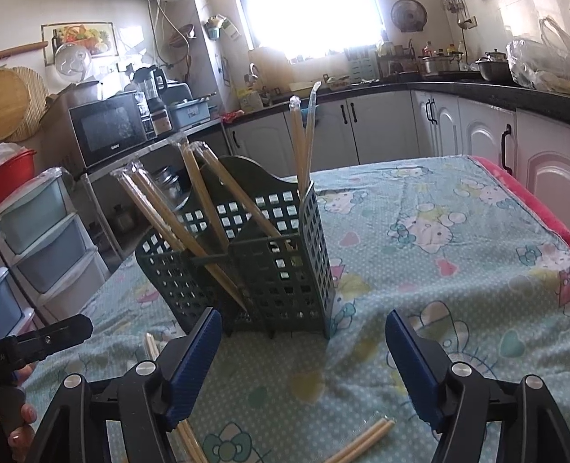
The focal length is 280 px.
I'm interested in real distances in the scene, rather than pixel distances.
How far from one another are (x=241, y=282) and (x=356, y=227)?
0.22 metres

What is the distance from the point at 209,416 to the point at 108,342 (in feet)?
0.72

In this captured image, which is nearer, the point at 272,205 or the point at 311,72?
the point at 272,205

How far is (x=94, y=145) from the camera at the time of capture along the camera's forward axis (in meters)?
0.86

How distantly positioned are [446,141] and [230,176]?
108.5cm

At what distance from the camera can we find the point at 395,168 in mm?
564

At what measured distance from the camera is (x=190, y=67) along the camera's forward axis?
1.83 m

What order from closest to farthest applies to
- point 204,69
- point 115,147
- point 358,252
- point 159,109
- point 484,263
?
1. point 484,263
2. point 358,252
3. point 115,147
4. point 159,109
5. point 204,69

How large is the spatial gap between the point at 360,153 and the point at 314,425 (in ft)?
5.66

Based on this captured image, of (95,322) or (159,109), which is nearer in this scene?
(95,322)

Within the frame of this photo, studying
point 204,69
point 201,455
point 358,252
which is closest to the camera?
point 201,455

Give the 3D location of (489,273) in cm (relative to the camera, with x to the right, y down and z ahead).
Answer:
(20.8, 4.1, 22.3)

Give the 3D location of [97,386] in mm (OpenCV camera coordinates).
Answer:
(-64, 50, 66)

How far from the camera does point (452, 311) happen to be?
20.2cm

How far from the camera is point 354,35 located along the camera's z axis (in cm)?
178.9

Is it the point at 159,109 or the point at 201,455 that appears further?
the point at 159,109

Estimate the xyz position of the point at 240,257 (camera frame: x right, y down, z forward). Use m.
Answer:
(-0.036, 0.021, 0.218)

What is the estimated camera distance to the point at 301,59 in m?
1.98

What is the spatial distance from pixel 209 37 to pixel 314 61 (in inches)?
35.24

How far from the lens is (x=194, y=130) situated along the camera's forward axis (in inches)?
58.64

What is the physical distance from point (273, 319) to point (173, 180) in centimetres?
120.6

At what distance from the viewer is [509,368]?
0.14 metres

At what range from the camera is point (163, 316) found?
329mm
